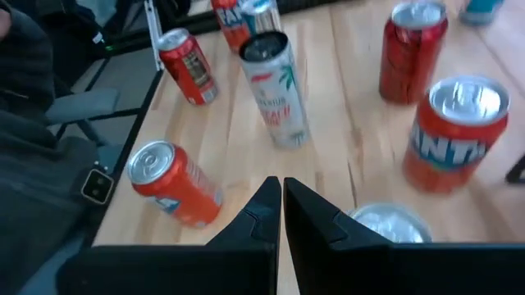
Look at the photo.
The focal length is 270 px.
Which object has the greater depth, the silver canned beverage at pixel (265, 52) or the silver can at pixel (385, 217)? That's the silver canned beverage.
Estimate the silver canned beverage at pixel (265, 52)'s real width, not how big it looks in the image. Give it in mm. roughly 51 mm
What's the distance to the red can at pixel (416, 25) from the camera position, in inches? Looks like 11.1 in.
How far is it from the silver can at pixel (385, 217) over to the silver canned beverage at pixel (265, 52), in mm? It's about 191 mm.
